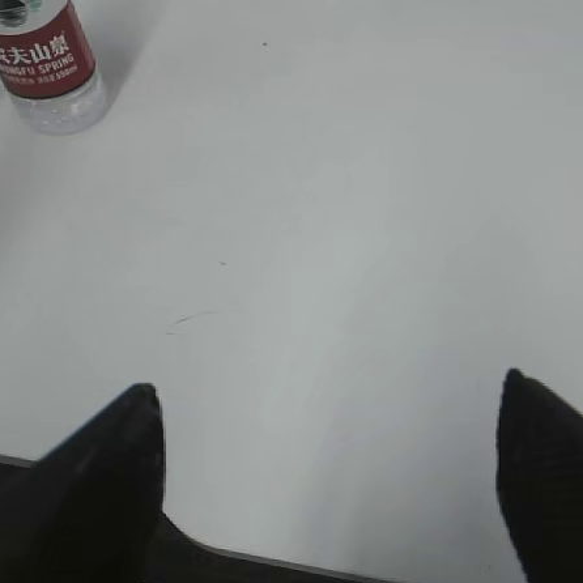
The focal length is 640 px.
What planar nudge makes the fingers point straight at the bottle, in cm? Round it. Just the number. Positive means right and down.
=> -18, -4
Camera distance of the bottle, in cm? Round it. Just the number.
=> 42
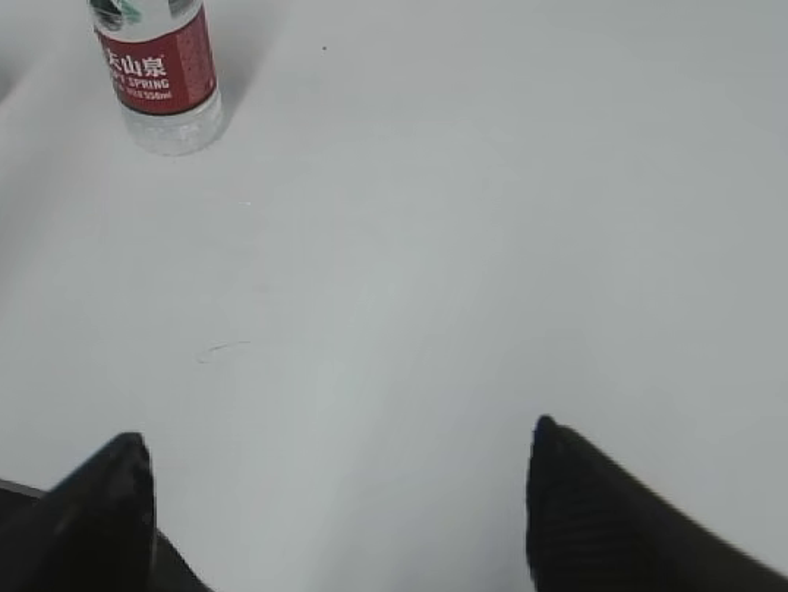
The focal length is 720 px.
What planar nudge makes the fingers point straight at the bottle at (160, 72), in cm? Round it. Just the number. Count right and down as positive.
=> -10, -3
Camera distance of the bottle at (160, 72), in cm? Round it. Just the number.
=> 41
